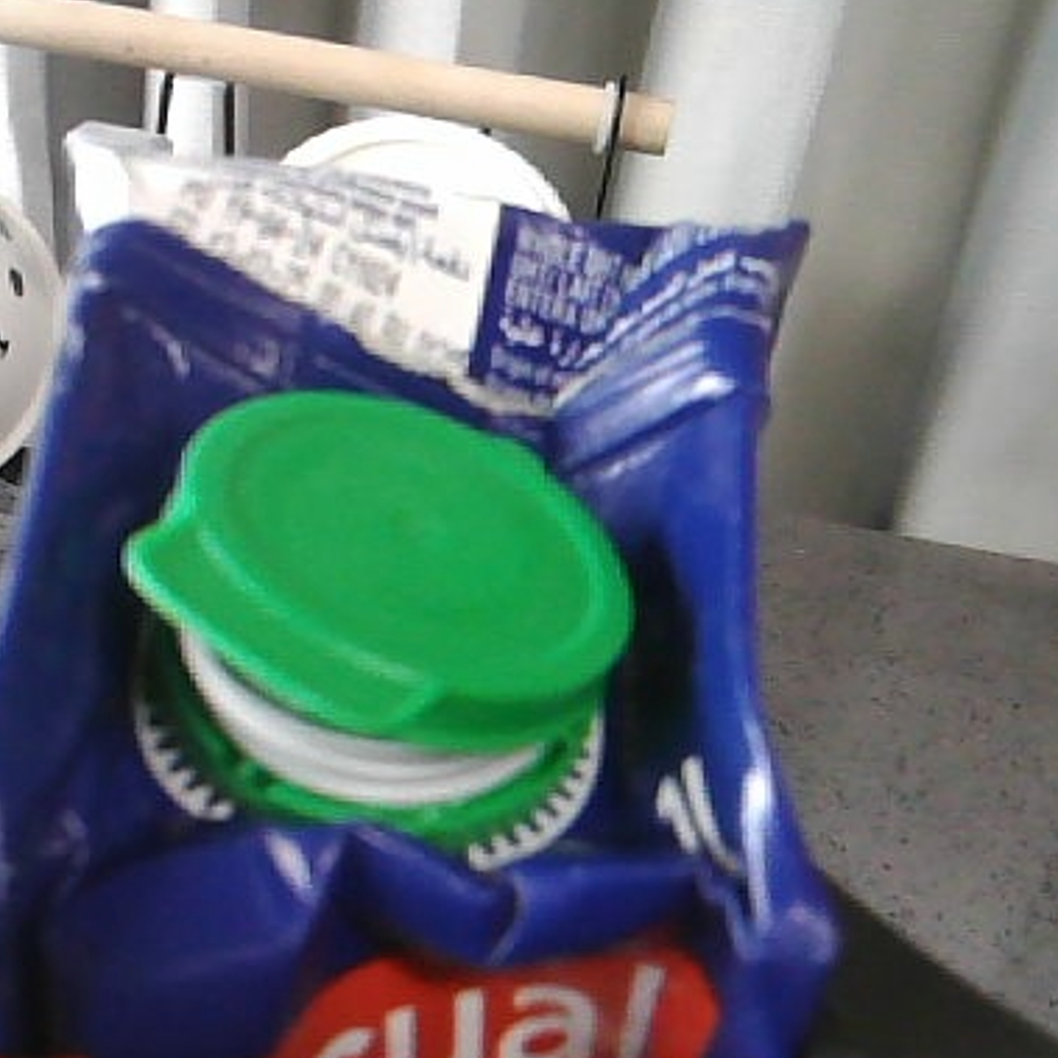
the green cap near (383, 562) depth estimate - 8.0 centimetres
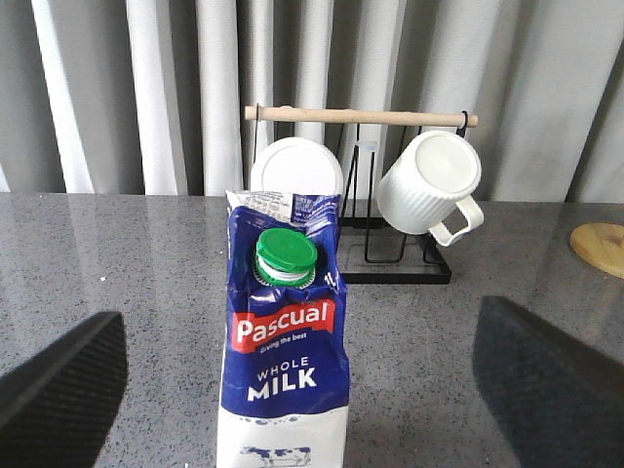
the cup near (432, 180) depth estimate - 44.7 centimetres
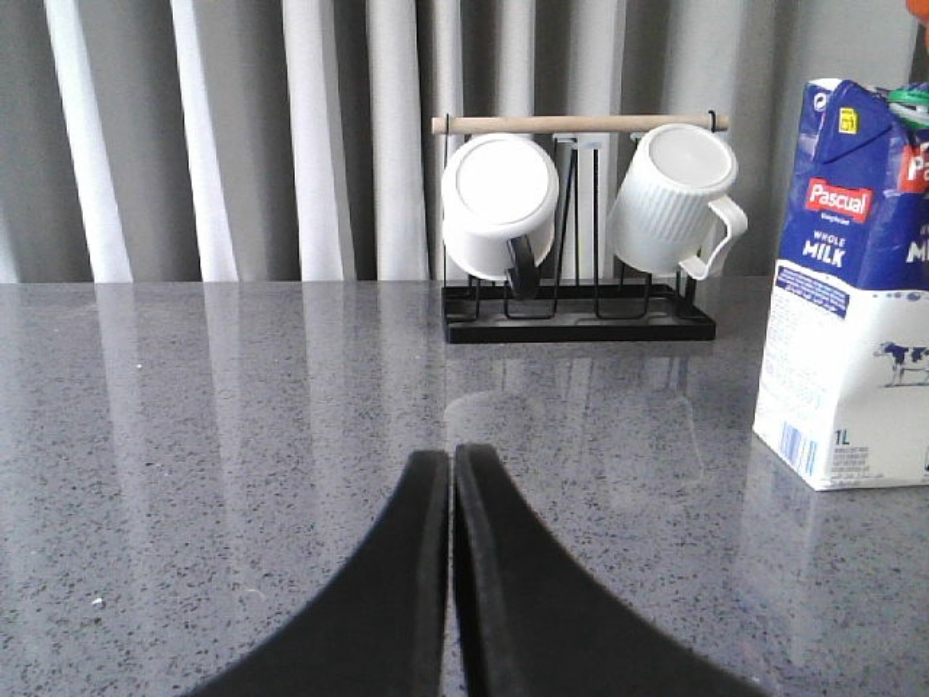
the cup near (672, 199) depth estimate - 52.3 centimetres
